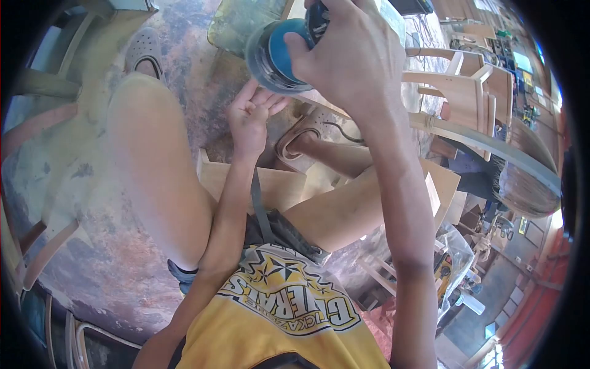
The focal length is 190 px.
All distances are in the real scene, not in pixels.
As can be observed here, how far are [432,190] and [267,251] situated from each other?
59.9 centimetres

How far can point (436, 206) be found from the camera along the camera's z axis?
2.060ft

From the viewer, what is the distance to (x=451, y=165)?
1.411 meters

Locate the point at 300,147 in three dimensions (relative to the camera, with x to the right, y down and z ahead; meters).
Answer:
(0.046, -0.160, 0.639)

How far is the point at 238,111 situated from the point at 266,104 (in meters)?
0.053

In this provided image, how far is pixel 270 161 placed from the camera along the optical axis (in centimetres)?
69.1

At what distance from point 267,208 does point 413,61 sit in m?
1.357

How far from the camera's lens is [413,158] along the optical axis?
144mm

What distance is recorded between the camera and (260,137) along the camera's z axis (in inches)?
10.07

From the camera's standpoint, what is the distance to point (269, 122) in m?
0.634

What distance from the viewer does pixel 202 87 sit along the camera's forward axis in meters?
0.477

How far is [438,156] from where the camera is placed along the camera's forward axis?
1362 millimetres

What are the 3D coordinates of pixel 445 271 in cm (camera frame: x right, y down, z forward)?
(141.3, 69.1, 113.9)

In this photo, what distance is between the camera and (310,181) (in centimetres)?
83.8

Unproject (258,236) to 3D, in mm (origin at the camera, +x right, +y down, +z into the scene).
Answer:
(-63, 92, 403)

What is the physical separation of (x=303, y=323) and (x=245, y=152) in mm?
250
